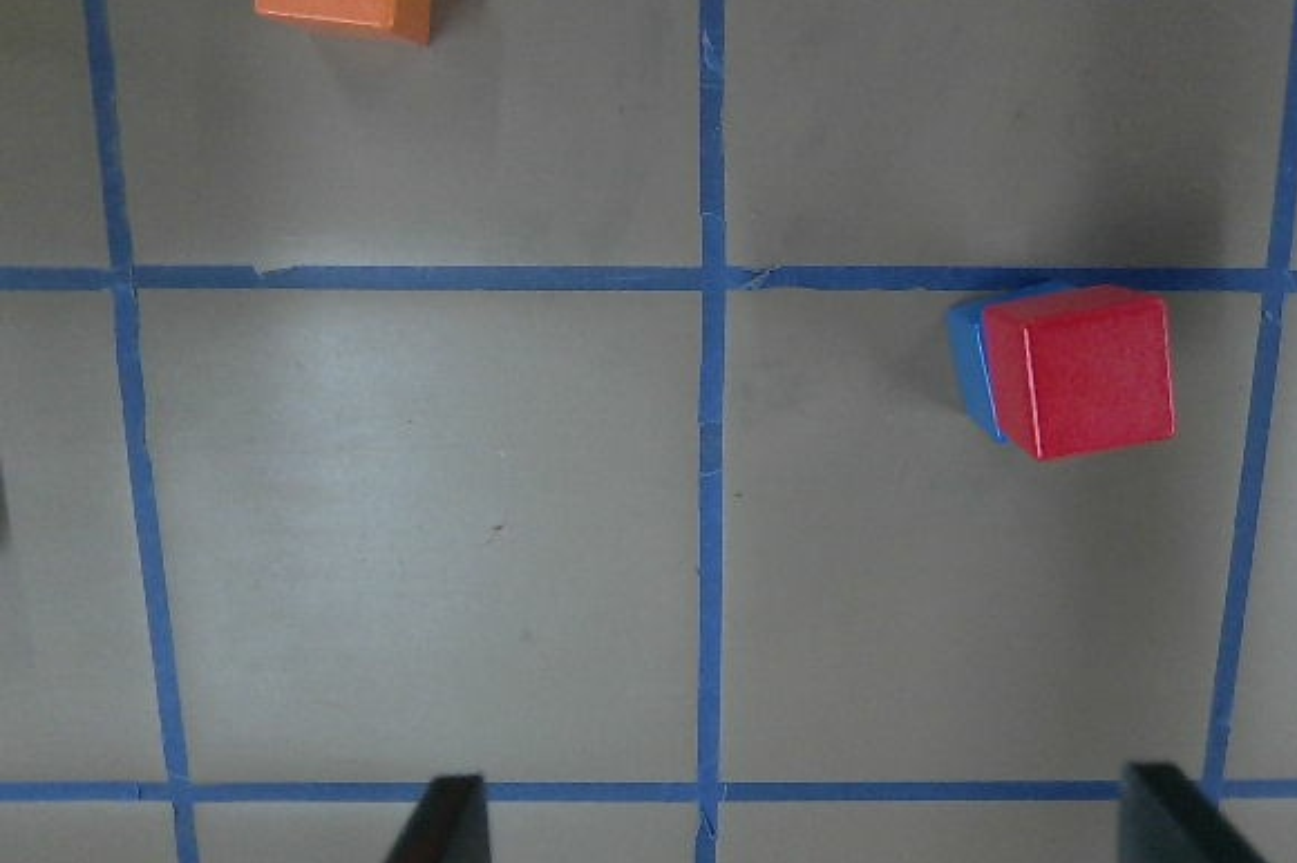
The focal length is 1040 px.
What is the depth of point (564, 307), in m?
0.444
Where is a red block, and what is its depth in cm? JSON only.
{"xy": [1081, 363], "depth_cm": 37.7}
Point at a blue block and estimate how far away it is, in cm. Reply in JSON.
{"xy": [967, 318], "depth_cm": 43.0}
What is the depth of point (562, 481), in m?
0.464
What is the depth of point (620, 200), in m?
0.433
